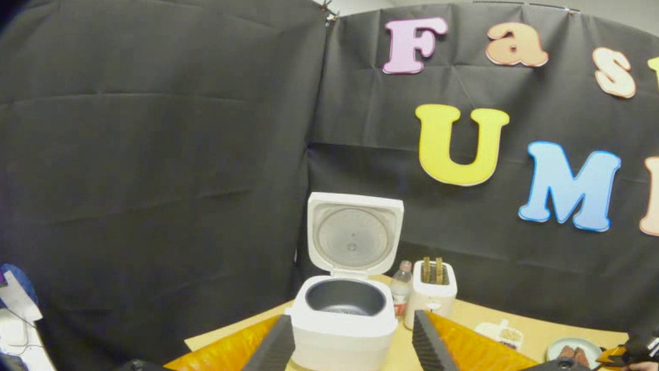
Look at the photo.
Input: the depth at pixel 132,146 (meters)? Leave out the unit.
Output: 0.729
Input: Estimate, in the real 3D scene, the distance from pixel 458,35 to pixel 432,30. Report lengths in meters. Leave out the unit.
Output: 0.132
Input: Between pixel 268,243 and pixel 436,137, which is at greater depth?
Output: pixel 268,243
Input: How far off is pixel 458,35 from whoever took this picture (meters)? Leave out the unit.
Output: 0.938
Input: Depth estimate for pixel 516,318, please. Report lengths in meters. Leave out the unit.
Output: 0.690
Input: Relative to pixel 432,30, how far back does pixel 282,279 sit (meters)? Leave out the unit.
Output: 0.337
Input: Roughly how far is pixel 436,137 from pixel 282,279 in the actual scene (meters)? Leave out the unit.
Output: 1.089
